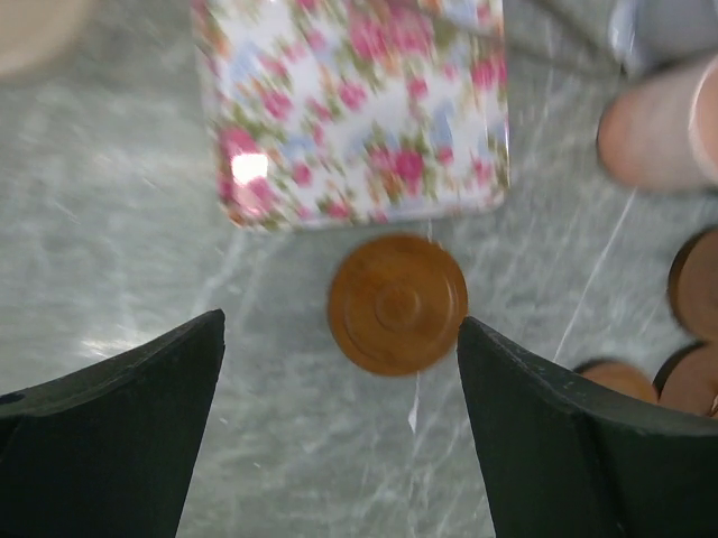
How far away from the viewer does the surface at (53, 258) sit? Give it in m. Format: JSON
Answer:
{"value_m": 0.290}
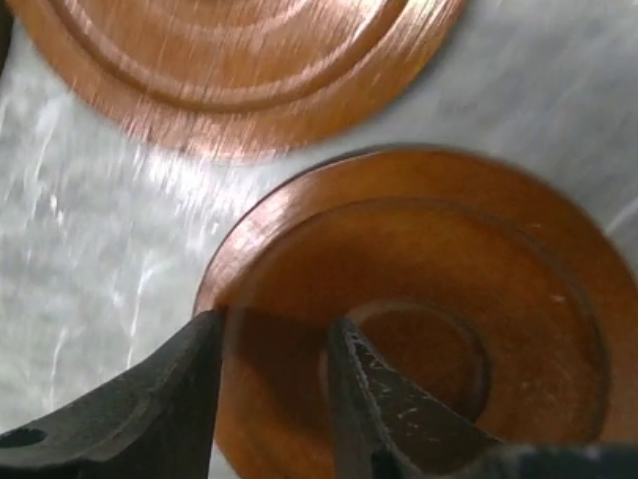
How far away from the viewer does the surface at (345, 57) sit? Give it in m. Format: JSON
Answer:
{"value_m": 0.134}
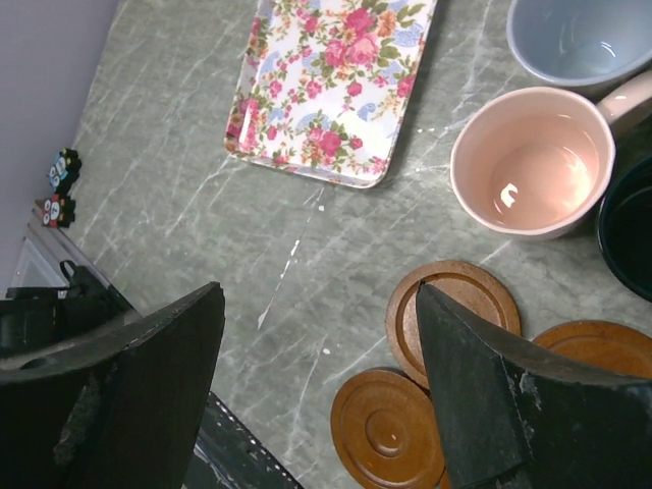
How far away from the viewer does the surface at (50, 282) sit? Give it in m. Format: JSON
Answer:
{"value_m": 0.678}
